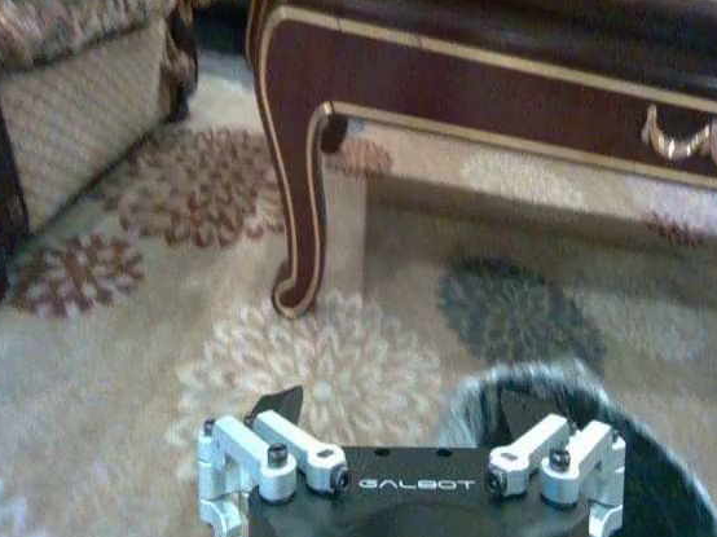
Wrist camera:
1. What's the range from the camera to pixel 526,328? Measure in inches.
34.9
2. Which is the more distant of pixel 342,268 and pixel 280,307?
pixel 342,268
3. Which is farther away in this picture, pixel 373,171 or pixel 471,249?
pixel 373,171
4. Pixel 549,102 and pixel 82,18: which of them is farther from the lens?
pixel 82,18
5. how far is pixel 471,249 from pixel 373,171 in real life
Measure in inches.
15.8
6. Compute the norm of the vector from pixel 549,102 to pixel 280,307. Measure in inches.
21.1
